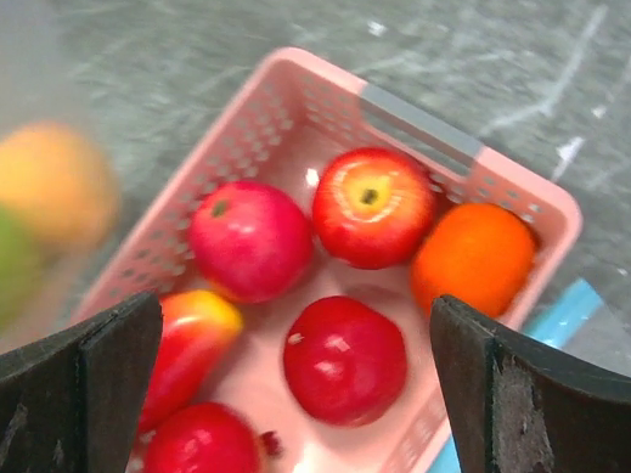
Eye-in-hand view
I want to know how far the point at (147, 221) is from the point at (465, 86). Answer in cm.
My estimate is 25 centimetres.
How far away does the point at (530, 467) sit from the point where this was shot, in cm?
9 centimetres, roughly.
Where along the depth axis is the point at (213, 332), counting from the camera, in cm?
That's 30 centimetres.
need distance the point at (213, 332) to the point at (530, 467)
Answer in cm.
~24 centimetres
